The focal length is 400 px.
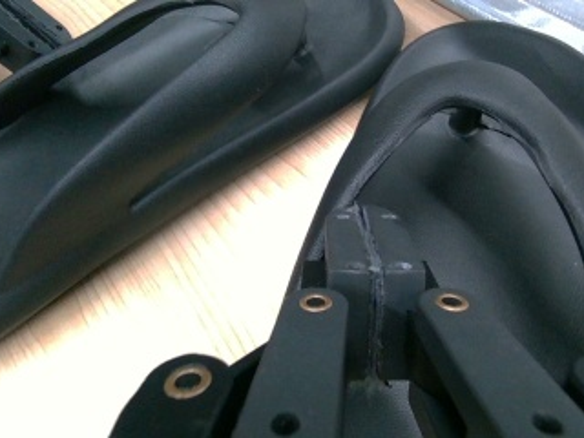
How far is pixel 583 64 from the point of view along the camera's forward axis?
157 millimetres

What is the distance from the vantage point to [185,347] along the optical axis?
16.2 cm

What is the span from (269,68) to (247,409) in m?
0.136

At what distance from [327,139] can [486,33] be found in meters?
0.089

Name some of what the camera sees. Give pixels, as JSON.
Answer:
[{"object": "strap", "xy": [563, 159]}]

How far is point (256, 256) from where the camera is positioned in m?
0.172

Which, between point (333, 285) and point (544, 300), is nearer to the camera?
point (333, 285)

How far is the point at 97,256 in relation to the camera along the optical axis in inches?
6.67

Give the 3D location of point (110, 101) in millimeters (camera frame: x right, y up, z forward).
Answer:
(-83, 55, 191)

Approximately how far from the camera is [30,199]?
0.173m

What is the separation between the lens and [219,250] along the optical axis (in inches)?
6.98

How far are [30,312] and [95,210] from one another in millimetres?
53

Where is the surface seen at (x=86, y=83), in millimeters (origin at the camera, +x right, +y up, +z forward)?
(-98, 65, 199)

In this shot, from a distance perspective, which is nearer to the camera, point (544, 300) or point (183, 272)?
point (544, 300)

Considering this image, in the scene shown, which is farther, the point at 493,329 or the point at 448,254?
the point at 448,254

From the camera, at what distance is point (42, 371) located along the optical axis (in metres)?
0.171

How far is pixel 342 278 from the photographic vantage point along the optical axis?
3.12 inches

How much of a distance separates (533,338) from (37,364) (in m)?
0.190
